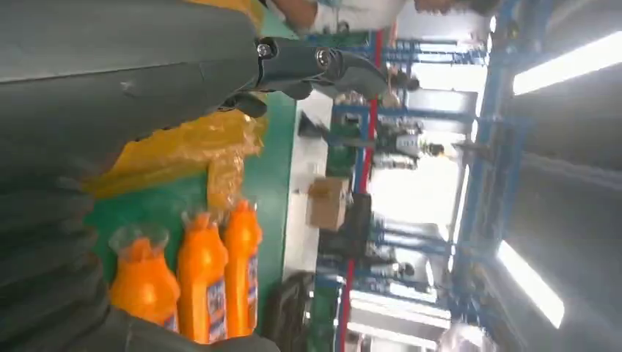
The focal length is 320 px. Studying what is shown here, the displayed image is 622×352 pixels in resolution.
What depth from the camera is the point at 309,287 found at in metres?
1.146

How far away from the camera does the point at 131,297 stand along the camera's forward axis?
0.339 m

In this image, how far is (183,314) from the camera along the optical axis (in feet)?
1.501

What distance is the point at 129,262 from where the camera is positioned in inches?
13.50

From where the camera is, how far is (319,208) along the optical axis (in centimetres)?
127.4

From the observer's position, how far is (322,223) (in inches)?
50.81
